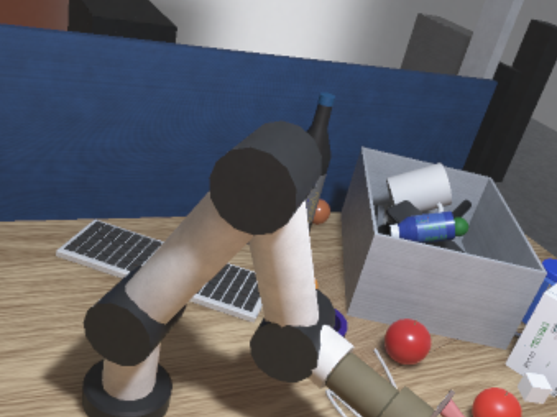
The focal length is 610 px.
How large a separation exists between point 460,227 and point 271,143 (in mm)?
760

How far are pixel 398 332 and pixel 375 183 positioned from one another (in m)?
0.496

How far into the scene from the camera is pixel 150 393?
2.523 feet

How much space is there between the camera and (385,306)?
1058mm

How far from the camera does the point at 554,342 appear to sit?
97.9cm

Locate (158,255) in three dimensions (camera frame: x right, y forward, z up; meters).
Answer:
(-0.129, 0.659, -0.051)

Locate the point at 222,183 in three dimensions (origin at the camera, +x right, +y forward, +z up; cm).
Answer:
(-5.1, 57.0, 2.3)

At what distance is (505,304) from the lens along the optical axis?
104.1cm

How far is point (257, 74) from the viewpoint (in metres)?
1.356

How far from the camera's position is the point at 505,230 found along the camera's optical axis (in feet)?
3.953

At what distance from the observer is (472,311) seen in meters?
1.051

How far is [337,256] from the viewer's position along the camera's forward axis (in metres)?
1.248

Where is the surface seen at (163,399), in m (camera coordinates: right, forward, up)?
(-0.147, 0.765, -0.245)

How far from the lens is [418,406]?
0.677m

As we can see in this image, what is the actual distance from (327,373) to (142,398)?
0.794 ft
